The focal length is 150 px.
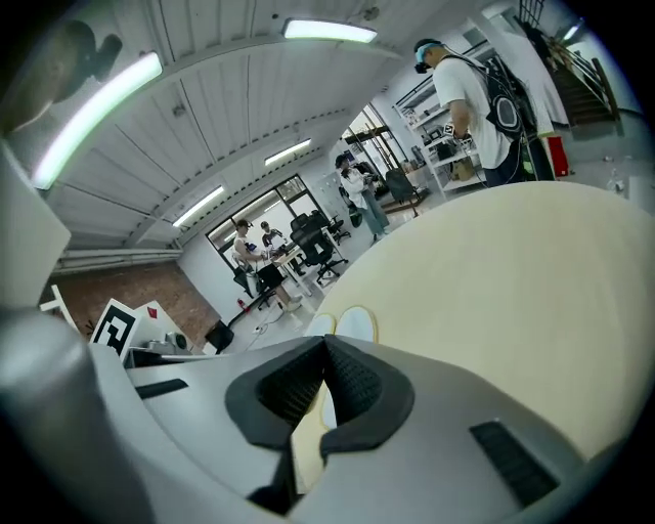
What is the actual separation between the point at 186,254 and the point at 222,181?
2.992 metres

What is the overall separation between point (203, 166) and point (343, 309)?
154.95 inches

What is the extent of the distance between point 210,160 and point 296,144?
220.3 centimetres

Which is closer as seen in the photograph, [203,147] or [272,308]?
[203,147]

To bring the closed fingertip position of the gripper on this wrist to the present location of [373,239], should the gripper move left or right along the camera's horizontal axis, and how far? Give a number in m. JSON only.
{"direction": "right", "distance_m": 1.352}

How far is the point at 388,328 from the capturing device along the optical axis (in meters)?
0.346

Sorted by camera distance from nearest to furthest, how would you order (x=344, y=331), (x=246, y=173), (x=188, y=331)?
1. (x=344, y=331)
2. (x=188, y=331)
3. (x=246, y=173)

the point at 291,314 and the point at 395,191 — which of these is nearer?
the point at 395,191

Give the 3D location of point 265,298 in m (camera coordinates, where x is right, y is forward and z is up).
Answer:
(-1.614, 4.747, -1.223)

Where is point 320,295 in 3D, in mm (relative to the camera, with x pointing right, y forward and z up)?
(83, 2980, -689)

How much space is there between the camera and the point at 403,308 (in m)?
0.365

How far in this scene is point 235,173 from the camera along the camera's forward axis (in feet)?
12.497

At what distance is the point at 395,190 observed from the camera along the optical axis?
2174 mm

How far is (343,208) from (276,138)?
3401mm

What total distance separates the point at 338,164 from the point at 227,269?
498.7 cm

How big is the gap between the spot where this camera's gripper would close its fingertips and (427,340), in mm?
297

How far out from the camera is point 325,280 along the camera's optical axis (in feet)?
11.076

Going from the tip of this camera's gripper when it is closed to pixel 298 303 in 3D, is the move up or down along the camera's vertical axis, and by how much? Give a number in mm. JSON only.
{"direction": "down", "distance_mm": 888}

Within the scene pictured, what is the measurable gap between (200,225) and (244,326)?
374.9cm

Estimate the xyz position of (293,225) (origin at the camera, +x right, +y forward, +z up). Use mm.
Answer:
(-431, 2826, 632)

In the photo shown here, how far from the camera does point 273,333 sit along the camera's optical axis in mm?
2844

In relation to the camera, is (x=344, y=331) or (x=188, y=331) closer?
(x=344, y=331)

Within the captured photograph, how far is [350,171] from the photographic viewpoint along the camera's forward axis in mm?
2769

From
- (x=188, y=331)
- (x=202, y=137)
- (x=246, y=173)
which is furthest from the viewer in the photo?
(x=246, y=173)

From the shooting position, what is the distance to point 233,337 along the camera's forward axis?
3940mm

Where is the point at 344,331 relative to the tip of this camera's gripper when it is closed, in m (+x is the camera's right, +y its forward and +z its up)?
(0.089, 0.326, -0.158)

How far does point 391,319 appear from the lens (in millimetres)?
362
